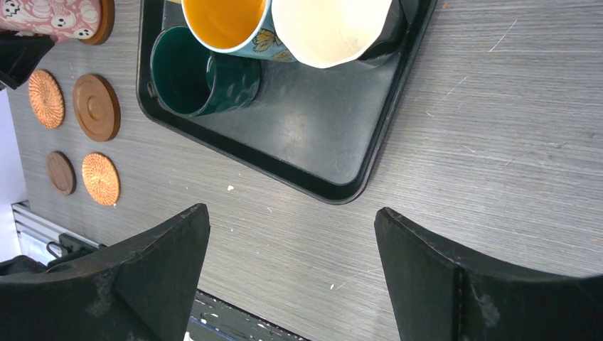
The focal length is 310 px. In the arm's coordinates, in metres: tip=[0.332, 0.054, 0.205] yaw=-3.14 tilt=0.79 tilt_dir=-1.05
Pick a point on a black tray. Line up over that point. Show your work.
Black tray: pixel (306, 136)
Spot straight below the gripper: (371, 160)
Offset right in the picture ≈ -0.080 m
Offset up in the picture ≈ 0.017 m
Picture right, in the arm's axes = (cos(yaw), sin(yaw)) = (cos(-3.14), sin(-3.14)) = (-1.000, -0.002)
Picture up, in the arm's axes = (-sin(yaw), cos(yaw)) = (0.002, -1.000)
Move = offset right · picture right + offset up · picture up = -0.080 · (-1.000, -0.002) + 0.017 · (0.002, -1.000) = (0.080, -0.017) m
Goal = tip + move = (0.332, 0.054) + (0.080, -0.017) = (0.412, 0.037) m
Length of the move = √(0.080² + (-0.017)²) = 0.082 m
Lined up before moving (within 0.02 m)? 0.082 ≥ 0.02, so no
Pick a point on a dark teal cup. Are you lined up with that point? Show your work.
Dark teal cup: pixel (227, 83)
Spot straight below the gripper: (371, 160)
Offset right in the picture ≈ -0.138 m
Offset up in the picture ≈ 0.073 m
Picture right, in the arm's axes = (cos(yaw), sin(yaw)) = (cos(-3.14), sin(-3.14)) = (-1.000, -0.002)
Picture up, in the arm's axes = (-sin(yaw), cos(yaw)) = (0.002, -1.000)
Move = offset right · picture right + offset up · picture up = -0.138 · (-1.000, -0.002) + 0.073 · (0.002, -1.000) = (0.138, -0.073) m
Goal = tip + move = (0.332, 0.054) + (0.138, -0.073) = (0.470, -0.019) m
Length of the move = √(0.138² + (-0.073)²) = 0.156 m
Lined up (within 0.02 m)? 0.156 ≥ 0.02, so no
